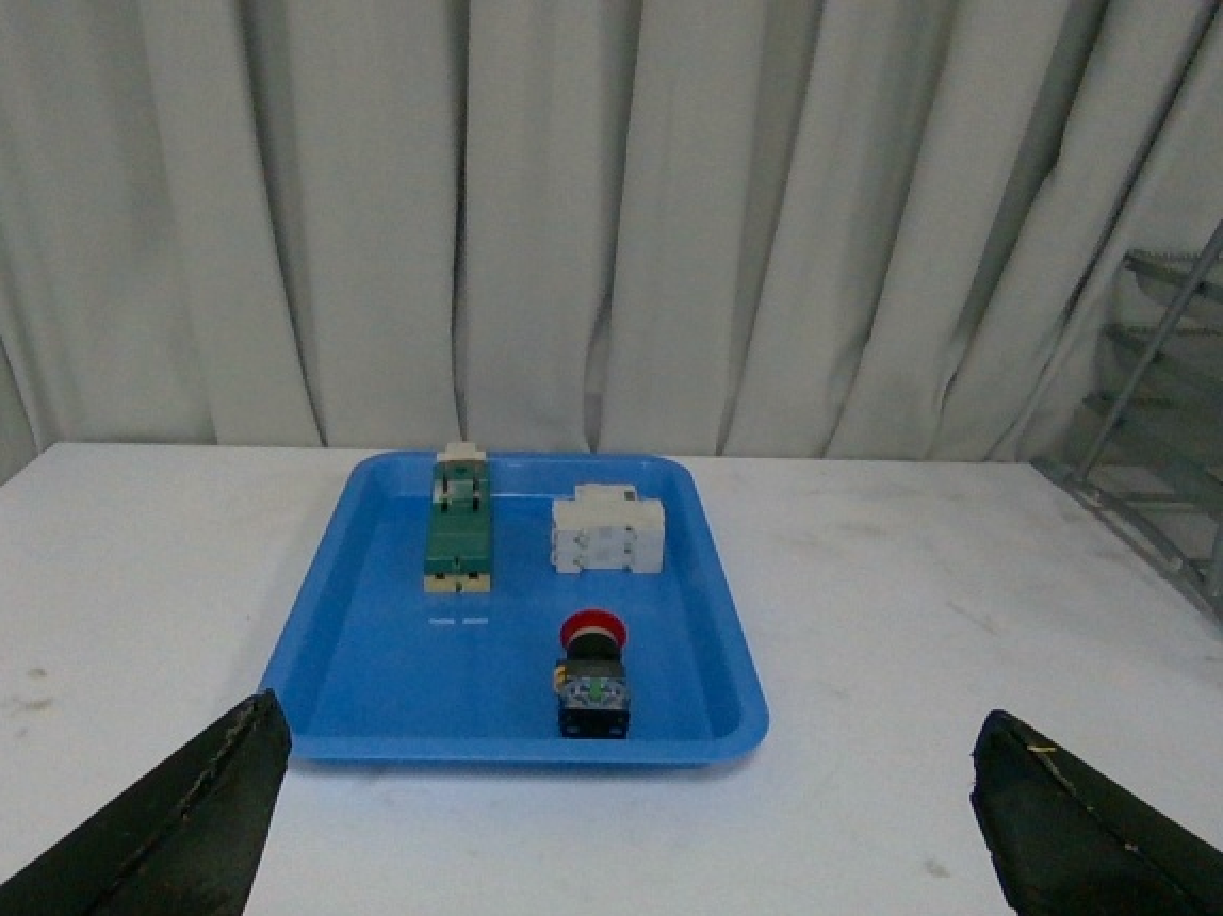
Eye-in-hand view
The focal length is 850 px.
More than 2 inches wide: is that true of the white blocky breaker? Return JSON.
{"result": true}
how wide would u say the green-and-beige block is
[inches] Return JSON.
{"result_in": 1.7}
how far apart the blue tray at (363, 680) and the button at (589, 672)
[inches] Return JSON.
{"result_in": 5.4}
